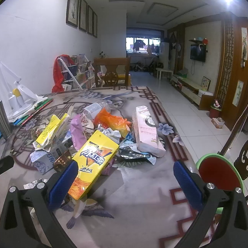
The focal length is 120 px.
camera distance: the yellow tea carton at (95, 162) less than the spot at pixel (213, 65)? yes
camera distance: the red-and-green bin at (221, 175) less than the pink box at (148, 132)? no
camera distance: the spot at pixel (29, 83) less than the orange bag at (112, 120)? no
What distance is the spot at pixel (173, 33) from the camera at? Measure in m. 3.390 m
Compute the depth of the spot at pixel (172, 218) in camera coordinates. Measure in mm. 150 mm
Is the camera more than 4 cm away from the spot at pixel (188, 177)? yes
